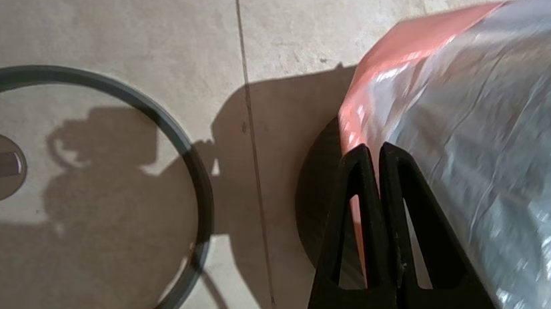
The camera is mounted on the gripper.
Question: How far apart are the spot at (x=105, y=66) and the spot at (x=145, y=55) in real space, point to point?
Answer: Somewhere around 3.4 cm.

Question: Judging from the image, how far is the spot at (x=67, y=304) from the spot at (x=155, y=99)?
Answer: Roughly 19.4 cm in a straight line.

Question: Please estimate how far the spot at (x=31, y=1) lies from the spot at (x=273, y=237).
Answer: Somewhere around 28.8 cm.

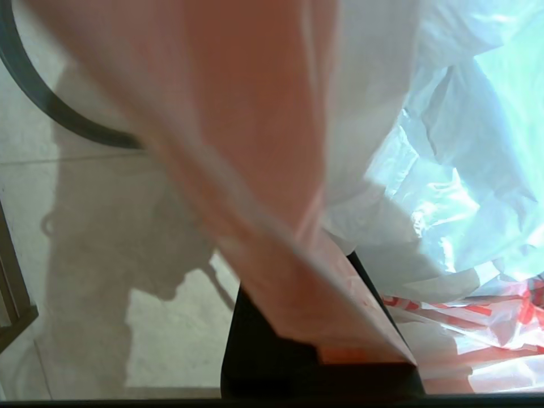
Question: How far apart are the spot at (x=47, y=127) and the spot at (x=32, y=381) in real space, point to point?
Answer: Somewhere around 31.6 cm.

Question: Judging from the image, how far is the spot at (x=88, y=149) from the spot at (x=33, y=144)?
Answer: Roughly 5.6 cm in a straight line.

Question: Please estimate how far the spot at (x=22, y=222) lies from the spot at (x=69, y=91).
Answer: Somewhere around 15.4 cm.

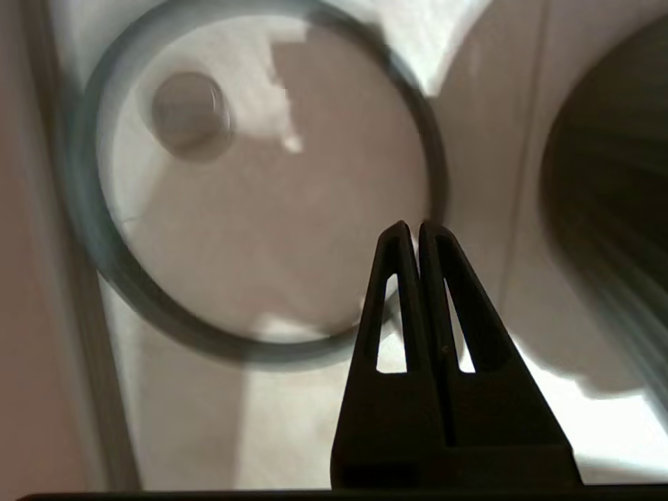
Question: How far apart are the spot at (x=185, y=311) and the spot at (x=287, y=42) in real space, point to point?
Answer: Somewhere around 20.3 cm.

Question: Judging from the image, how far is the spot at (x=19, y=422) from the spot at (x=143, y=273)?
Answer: Roughly 13.1 cm in a straight line.

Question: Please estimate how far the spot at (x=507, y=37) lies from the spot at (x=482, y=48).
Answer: Somewhere around 1.5 cm.

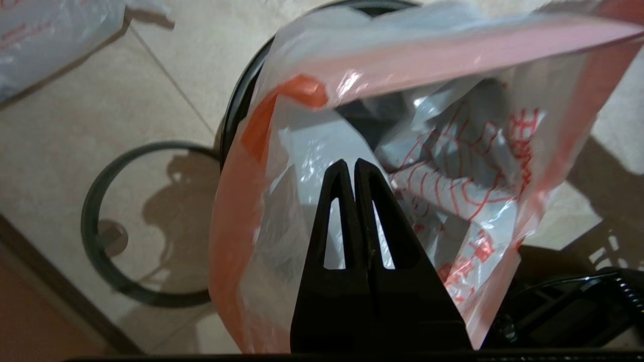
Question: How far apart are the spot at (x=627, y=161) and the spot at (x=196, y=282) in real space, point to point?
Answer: Somewhere around 82.2 cm.

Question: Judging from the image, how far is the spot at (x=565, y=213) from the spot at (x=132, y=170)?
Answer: Roughly 76.3 cm in a straight line.

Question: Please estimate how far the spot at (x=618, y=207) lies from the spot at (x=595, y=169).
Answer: Somewhere around 9.9 cm.

